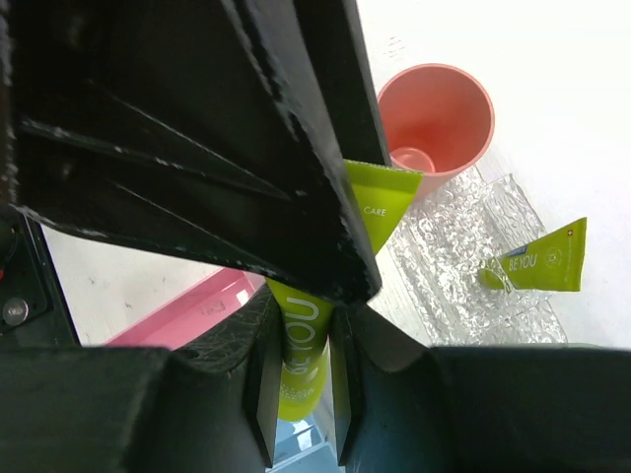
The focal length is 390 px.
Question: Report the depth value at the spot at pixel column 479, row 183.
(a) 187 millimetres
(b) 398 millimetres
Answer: (b) 398 millimetres

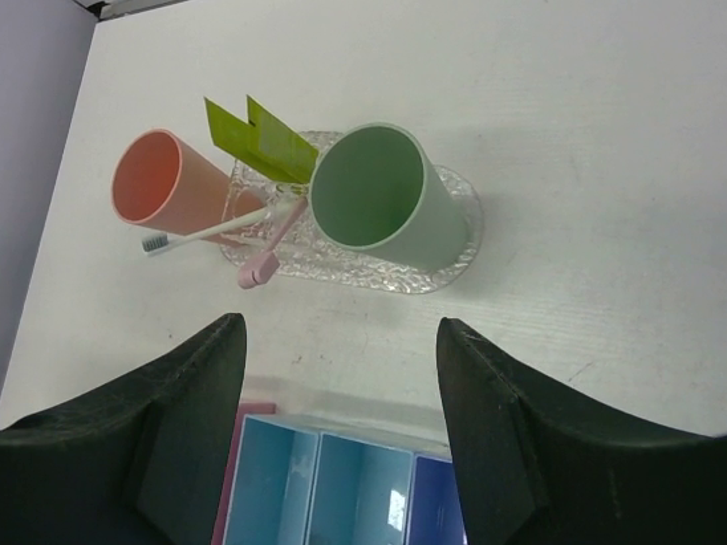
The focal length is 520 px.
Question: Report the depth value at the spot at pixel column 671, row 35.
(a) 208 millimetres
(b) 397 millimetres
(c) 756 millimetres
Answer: (b) 397 millimetres

